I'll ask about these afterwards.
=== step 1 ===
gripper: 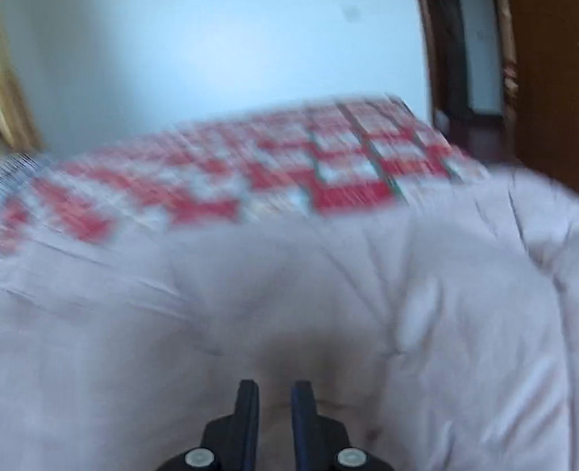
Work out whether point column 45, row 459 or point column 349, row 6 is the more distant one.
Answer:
point column 349, row 6
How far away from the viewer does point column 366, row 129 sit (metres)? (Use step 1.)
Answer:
0.696
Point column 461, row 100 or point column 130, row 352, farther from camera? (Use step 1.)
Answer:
point column 461, row 100
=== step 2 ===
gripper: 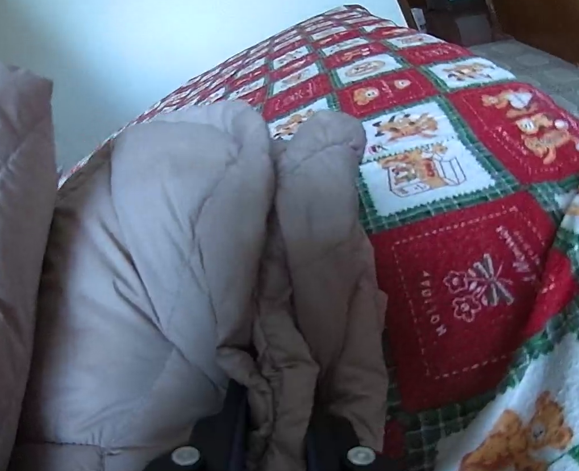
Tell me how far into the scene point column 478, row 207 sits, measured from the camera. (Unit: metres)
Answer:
0.169
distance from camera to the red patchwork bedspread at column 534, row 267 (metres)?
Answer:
0.125
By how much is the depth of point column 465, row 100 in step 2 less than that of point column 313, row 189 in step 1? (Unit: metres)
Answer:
0.190
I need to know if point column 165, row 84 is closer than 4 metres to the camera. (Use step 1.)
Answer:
Yes.
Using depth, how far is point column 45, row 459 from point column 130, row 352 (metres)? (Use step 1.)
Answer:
0.074
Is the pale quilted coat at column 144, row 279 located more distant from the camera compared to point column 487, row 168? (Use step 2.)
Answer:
No.
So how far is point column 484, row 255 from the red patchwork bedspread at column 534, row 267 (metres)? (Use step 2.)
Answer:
0.027
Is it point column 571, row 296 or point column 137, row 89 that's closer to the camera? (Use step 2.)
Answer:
point column 571, row 296
